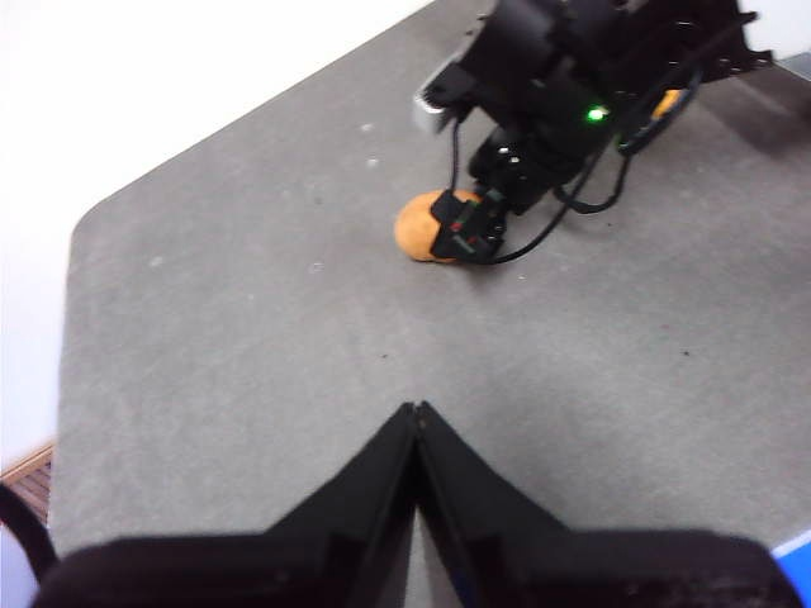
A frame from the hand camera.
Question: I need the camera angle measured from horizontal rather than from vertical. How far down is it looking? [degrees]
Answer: 47

